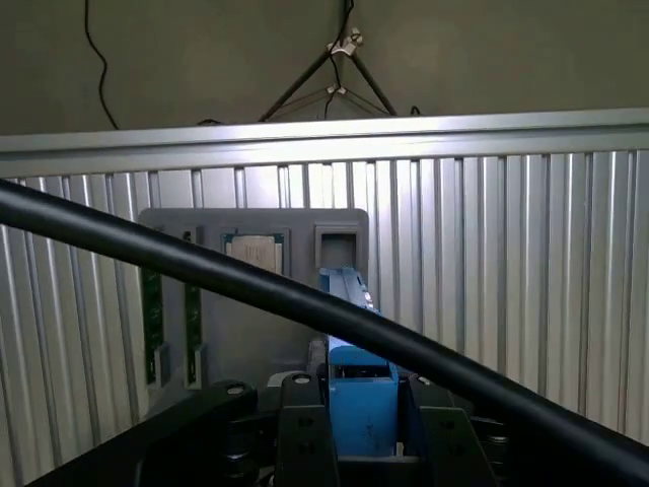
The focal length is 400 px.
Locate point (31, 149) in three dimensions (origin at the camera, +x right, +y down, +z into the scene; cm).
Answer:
(-26.3, -8.8, 35.5)

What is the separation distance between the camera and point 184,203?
362 mm

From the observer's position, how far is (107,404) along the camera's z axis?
383 mm

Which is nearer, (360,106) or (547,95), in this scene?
(360,106)

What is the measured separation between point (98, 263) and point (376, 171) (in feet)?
0.888

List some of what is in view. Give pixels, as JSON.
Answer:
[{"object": "black cable", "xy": [203, 270]}]

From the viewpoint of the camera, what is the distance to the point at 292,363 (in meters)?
0.371

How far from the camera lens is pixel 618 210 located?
1.215ft

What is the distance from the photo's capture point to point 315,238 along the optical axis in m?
0.347

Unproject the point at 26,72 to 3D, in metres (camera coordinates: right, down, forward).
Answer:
(-0.869, -0.512, 1.153)

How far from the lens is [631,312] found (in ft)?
1.245

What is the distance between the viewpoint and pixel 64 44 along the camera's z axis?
1.147 meters

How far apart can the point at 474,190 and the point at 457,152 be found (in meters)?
0.037

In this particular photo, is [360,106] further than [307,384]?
Yes

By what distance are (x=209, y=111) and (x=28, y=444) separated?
97.1 centimetres

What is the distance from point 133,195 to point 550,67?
1.275 meters

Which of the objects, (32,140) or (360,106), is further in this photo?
(360,106)

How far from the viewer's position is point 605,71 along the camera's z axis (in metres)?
1.182
